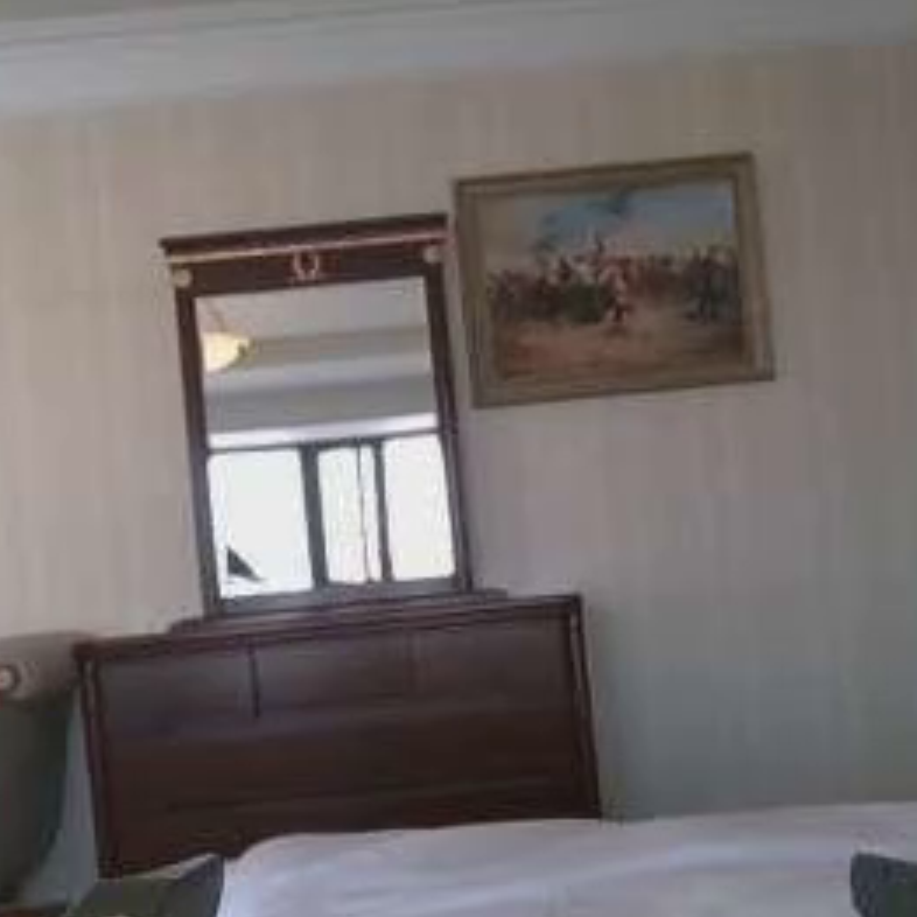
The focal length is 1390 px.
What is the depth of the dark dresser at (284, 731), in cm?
316.9
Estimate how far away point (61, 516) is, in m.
3.626
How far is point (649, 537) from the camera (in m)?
3.675
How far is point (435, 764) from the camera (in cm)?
315.6
